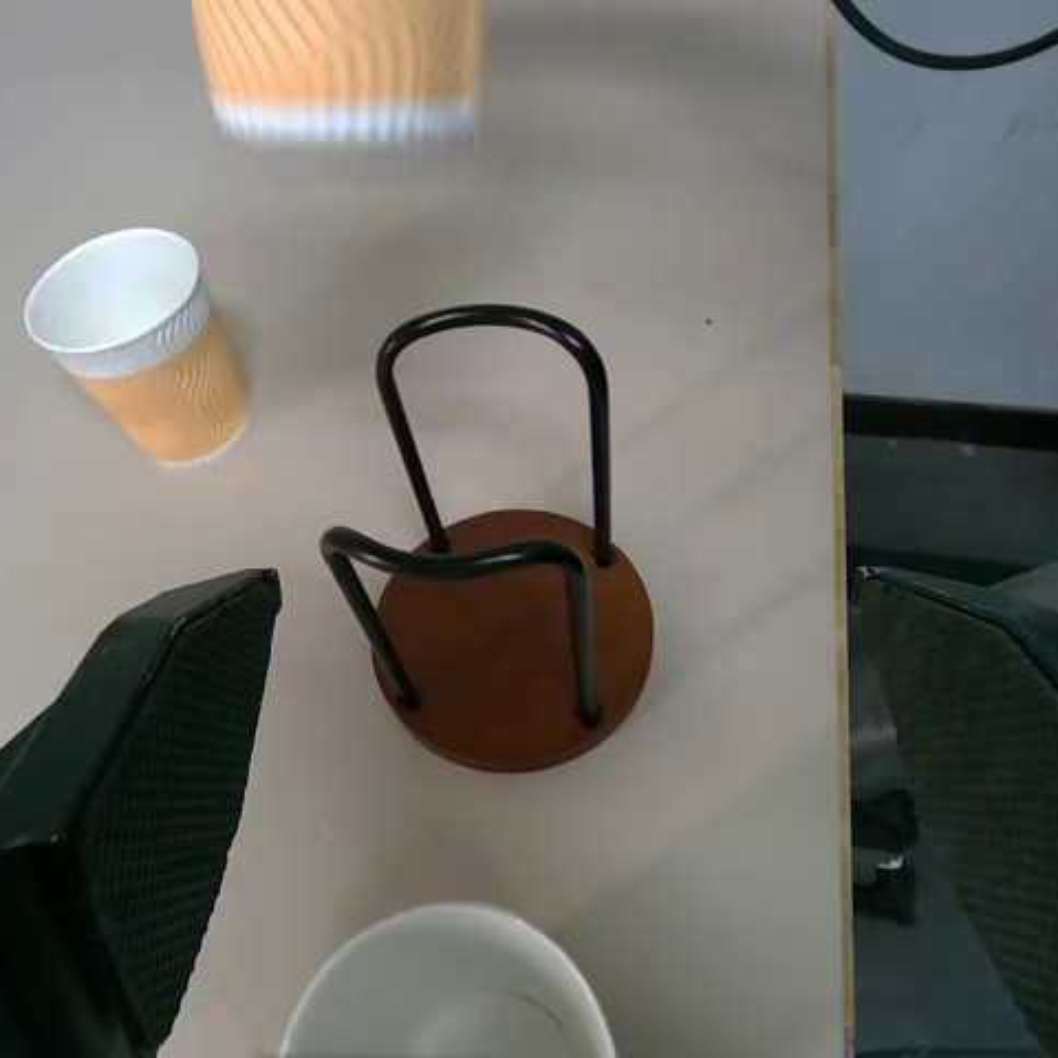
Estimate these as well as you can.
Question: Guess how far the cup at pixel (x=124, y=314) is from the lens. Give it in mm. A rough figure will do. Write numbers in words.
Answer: Three hundred sixty-seven millimetres

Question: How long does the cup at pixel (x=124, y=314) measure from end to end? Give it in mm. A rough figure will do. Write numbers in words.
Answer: One hundred millimetres

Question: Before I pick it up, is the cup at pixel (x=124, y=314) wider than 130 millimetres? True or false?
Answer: False

